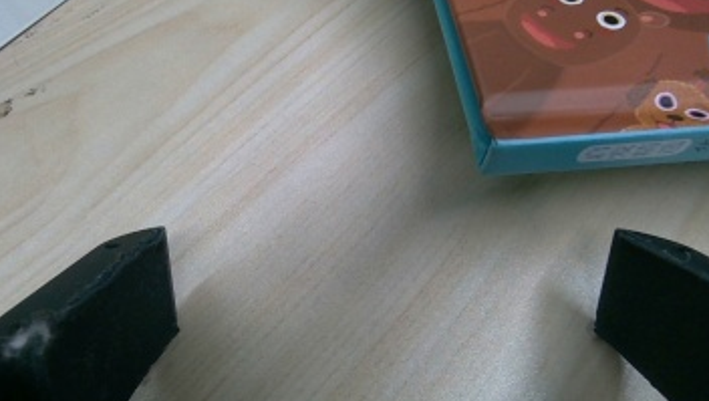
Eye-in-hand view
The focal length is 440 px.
Query: Camera distance of the brown picture book at pixel [615, 63] in m? Tell me briefly.
Result: It's 0.084 m away.
Query: how far between the brown picture book at pixel [615, 63] and the surface at [379, 369]
(Unit: m) Tell me briefly.
Result: 0.076 m
Query: please estimate depth for the surface at [379, 369]
(Unit: m) Tell me briefly.
Result: That's 0.090 m.
Query: distance camera the surface at [635, 385]
(Unit: m) Tell me briefly.
Result: About 0.089 m from the camera.
Query: Tell me the distance from the viewpoint to the surface at [375, 355]. (Unit: m) Tell me briefly.
Result: I'd estimate 0.091 m.
